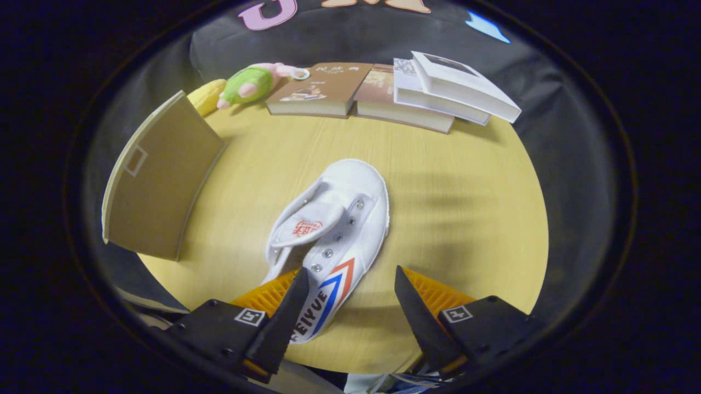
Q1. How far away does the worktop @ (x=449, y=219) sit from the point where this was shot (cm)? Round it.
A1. 19 centimetres

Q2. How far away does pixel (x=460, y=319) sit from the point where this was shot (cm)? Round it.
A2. 6 centimetres

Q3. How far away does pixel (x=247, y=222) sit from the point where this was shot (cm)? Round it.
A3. 21 centimetres

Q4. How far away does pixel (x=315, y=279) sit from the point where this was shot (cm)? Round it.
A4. 15 centimetres

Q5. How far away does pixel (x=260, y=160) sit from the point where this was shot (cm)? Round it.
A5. 25 centimetres

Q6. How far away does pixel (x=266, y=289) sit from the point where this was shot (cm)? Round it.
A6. 10 centimetres

